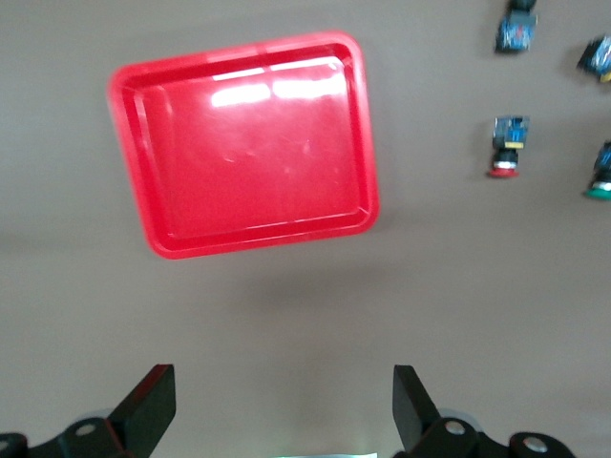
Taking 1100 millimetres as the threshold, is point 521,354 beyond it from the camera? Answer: no
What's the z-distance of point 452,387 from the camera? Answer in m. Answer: The camera is 0.603 metres from point 452,387.
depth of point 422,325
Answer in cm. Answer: About 57.8 centimetres from the camera.
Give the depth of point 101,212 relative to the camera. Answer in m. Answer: I'd say 0.541 metres.
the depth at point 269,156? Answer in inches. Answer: It's 20.4 inches away.
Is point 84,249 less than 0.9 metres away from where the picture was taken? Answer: yes
